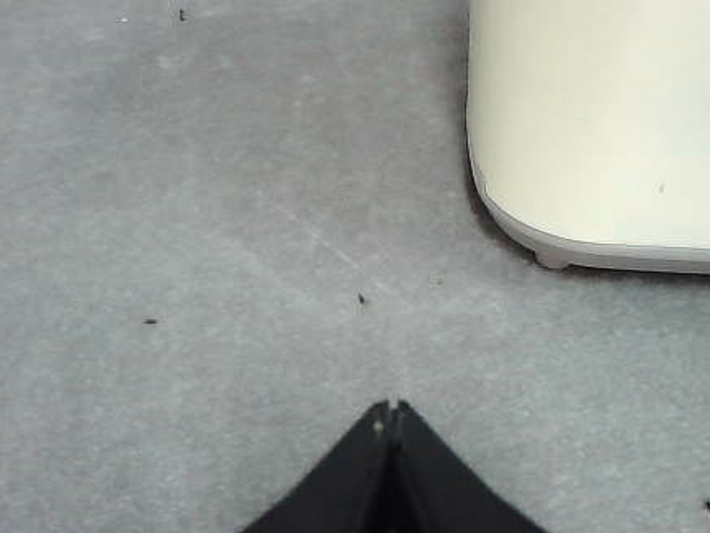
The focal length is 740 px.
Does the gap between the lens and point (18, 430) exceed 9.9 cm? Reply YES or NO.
YES.

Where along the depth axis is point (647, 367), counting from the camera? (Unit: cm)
Maybe 22.4 cm.

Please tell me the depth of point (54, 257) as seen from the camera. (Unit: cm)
Point (54, 257) sits about 28.6 cm away.

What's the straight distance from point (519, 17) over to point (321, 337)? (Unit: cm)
About 11.6 cm, straight-line.

